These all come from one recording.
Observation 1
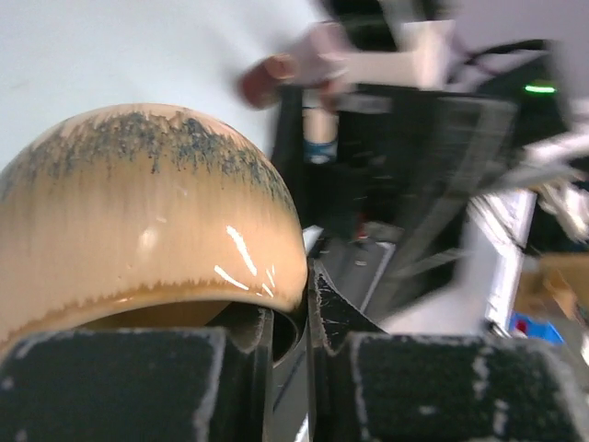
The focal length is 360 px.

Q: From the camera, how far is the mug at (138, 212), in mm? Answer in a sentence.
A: Along the camera's viewing axis, the mug at (138, 212) is 84 millimetres out.
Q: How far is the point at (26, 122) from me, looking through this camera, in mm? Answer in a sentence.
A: The depth of the point at (26, 122) is 408 millimetres.
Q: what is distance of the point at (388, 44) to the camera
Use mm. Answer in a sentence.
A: The point at (388, 44) lies at roughly 197 millimetres from the camera.
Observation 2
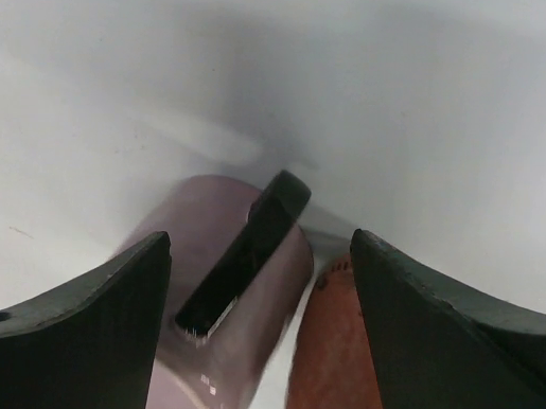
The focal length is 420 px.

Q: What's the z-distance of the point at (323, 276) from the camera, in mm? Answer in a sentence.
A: The point at (323, 276) is at a depth of 195 millimetres.
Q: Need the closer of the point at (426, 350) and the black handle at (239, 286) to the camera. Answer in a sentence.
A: The nearer to the camera, of the point at (426, 350) and the black handle at (239, 286), is the point at (426, 350).
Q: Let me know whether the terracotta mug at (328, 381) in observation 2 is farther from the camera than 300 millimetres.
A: nope
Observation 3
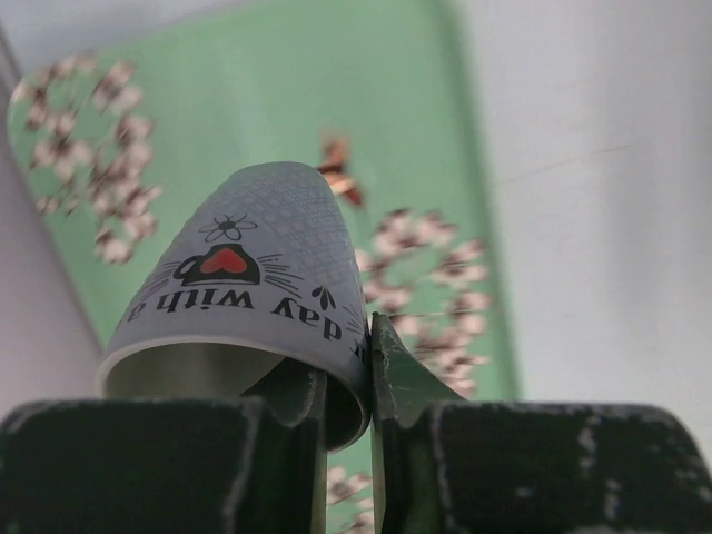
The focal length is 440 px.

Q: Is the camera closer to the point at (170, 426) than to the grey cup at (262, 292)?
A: yep
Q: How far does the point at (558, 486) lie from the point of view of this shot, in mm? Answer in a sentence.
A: The point at (558, 486) appears at a camera distance of 30 millimetres.
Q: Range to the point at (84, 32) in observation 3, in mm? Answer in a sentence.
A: The estimated depth of the point at (84, 32) in observation 3 from the camera is 281 millimetres.
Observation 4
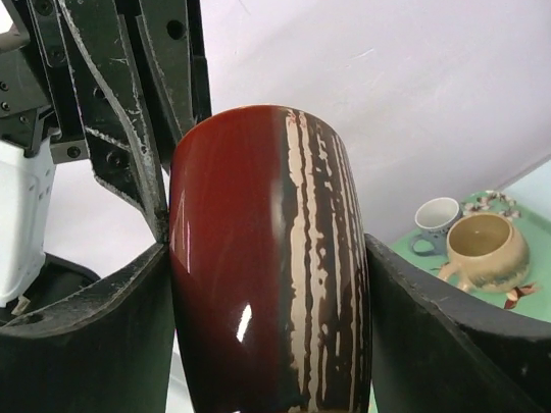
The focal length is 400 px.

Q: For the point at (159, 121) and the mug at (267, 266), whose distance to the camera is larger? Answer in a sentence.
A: Of the point at (159, 121) and the mug at (267, 266), the one with the larger depth is the point at (159, 121).
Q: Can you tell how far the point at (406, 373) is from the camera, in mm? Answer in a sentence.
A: The point at (406, 373) is at a depth of 90 millimetres.
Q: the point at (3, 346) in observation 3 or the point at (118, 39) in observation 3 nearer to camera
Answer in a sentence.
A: Of the point at (3, 346) in observation 3 and the point at (118, 39) in observation 3, nearest the camera position is the point at (118, 39) in observation 3.
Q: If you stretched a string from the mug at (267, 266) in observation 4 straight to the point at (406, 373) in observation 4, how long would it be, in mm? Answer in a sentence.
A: Going straight from the mug at (267, 266) in observation 4 to the point at (406, 373) in observation 4 covers 40 millimetres.
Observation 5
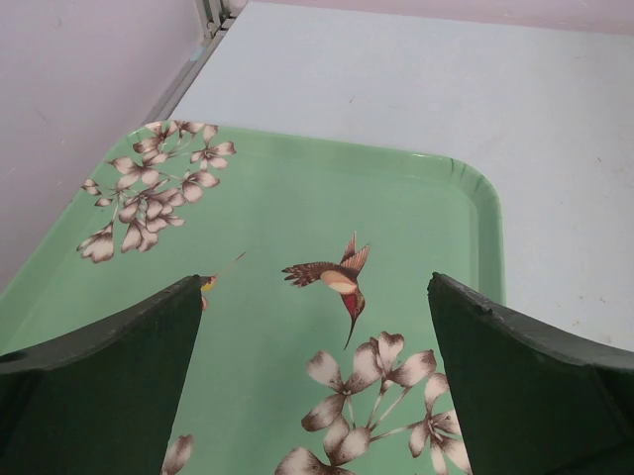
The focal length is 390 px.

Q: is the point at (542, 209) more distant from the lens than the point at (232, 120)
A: nope
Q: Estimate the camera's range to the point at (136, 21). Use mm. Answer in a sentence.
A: The point at (136, 21) sits 389 millimetres from the camera.
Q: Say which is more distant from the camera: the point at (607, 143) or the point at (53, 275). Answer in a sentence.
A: From the camera's viewpoint, the farther of the point at (607, 143) and the point at (53, 275) is the point at (607, 143).
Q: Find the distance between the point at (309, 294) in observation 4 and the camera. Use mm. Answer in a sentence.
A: Along the camera's viewing axis, the point at (309, 294) in observation 4 is 97 millimetres out.
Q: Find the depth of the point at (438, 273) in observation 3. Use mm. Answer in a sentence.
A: Seen from the camera, the point at (438, 273) in observation 3 lies at a depth of 316 millimetres.
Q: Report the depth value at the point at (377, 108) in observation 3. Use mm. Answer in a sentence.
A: The camera is separated from the point at (377, 108) in observation 3 by 283 millimetres.
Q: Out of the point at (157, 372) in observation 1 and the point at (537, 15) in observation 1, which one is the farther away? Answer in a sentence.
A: Of the point at (157, 372) in observation 1 and the point at (537, 15) in observation 1, the camera is farther from the point at (537, 15) in observation 1.
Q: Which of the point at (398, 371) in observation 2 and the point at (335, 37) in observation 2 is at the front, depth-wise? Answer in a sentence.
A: Measured from the camera, the closer of the point at (398, 371) in observation 2 and the point at (335, 37) in observation 2 is the point at (398, 371) in observation 2.
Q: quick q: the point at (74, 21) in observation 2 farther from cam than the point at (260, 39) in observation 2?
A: yep
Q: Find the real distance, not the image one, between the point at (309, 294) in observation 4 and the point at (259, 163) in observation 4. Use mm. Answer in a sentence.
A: Measured in 3D, the distance from the point at (309, 294) in observation 4 to the point at (259, 163) in observation 4 is 37 millimetres.
